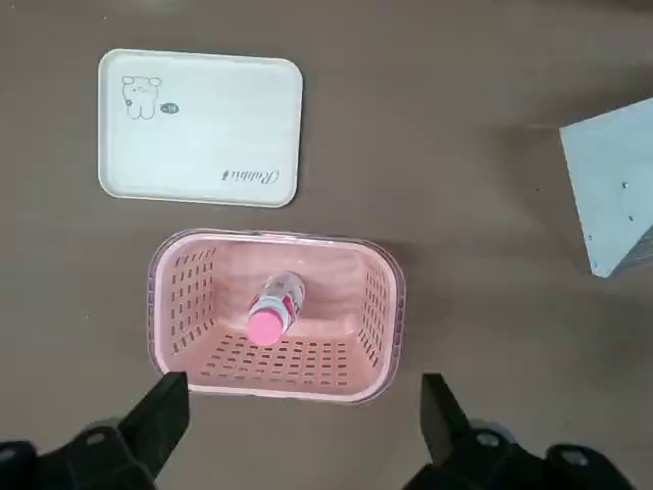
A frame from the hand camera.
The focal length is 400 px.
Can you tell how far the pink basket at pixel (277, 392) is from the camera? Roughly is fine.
~48cm

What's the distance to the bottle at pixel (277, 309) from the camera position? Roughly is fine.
~45cm

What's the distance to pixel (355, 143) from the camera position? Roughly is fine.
~61cm

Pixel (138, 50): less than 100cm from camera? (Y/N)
Y

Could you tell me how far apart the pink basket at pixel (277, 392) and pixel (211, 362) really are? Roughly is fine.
~11cm

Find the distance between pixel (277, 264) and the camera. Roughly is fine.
~63cm

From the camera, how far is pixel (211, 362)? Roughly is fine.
~53cm

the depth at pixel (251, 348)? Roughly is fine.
~59cm

